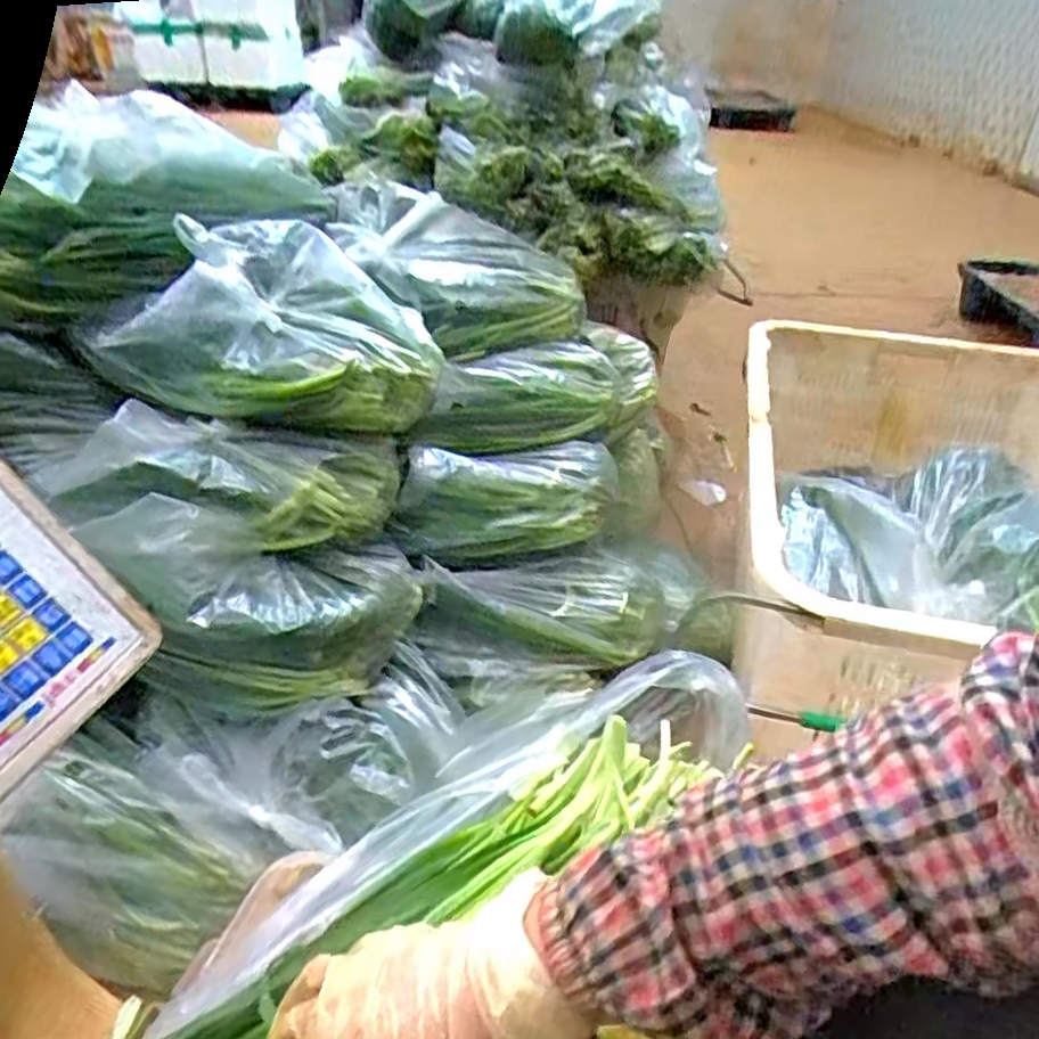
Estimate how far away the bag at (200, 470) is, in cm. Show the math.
Opposite edges: (40, 470), (388, 518)
Physical size ≈ 33.5 cm
Apparent size = √((388 - 40)² + (518 - 470)²) = 351 px
Focal length ≈ 780 px
Depth = focal length · physical size / apparent size = 780 · 33.5 / 351 = 74.4 cm
